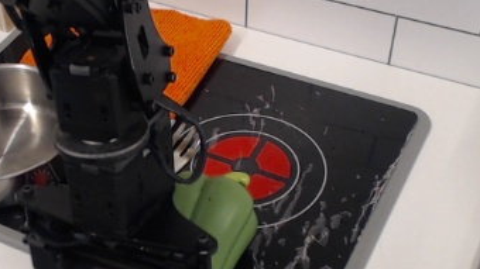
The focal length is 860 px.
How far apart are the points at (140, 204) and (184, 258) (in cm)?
3.0
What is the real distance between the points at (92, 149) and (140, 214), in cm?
4.5
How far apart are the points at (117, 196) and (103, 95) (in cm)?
4.6
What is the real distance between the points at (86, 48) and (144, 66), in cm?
2.6
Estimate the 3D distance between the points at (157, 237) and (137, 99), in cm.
6.3
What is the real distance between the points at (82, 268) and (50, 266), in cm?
2.5
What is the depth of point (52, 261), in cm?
39.2
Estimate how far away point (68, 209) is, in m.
0.385
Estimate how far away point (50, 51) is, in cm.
34.2
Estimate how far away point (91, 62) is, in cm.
32.8
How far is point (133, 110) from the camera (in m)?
0.344
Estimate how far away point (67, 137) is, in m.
0.347
